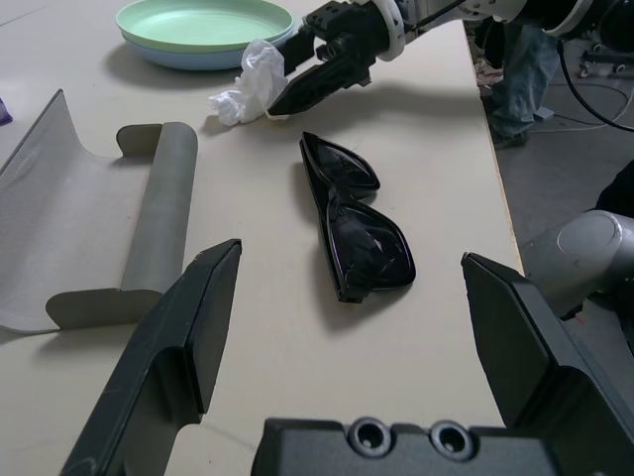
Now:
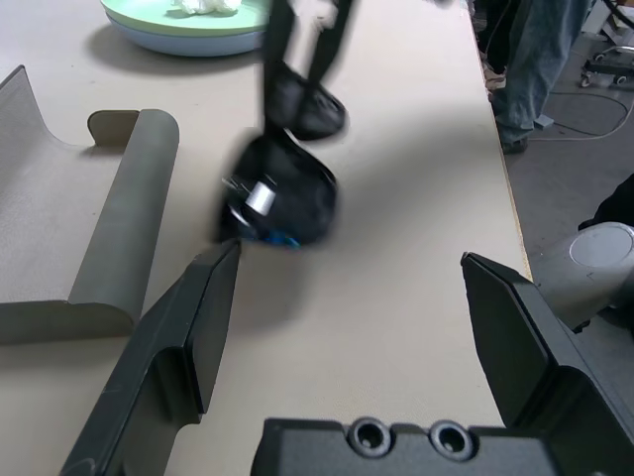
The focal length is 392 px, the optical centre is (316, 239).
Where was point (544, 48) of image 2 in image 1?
[543, 40]
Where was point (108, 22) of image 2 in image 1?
[123, 42]
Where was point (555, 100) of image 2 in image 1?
[555, 92]
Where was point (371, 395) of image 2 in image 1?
[377, 360]
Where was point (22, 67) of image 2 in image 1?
[60, 91]
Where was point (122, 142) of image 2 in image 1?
[147, 152]
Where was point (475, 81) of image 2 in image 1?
[468, 78]
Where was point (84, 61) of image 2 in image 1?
[105, 80]
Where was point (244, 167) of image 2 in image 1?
moved
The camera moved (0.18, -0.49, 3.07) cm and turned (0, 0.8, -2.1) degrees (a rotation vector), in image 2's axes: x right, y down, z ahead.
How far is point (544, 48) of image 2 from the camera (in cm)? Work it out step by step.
In image 1: (543, 40)
Lens distortion: small
With the camera's turn undone = (543, 40) rotated by (0, -0.8, 2.1) degrees = (543, 50)
Disparity in y = 50 - 48 = 2 px, too small to triangulate
Depth by eye ≈ 153.7 cm
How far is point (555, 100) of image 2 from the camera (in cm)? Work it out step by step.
In image 1: (555, 92)
Lens distortion: small
With the camera's turn undone = (555, 92) rotated by (0, -0.8, 2.1) degrees = (553, 102)
Disparity in x = 553 - 555 = -2 px, too small to triangulate
Depth by eye ≈ 221.4 cm
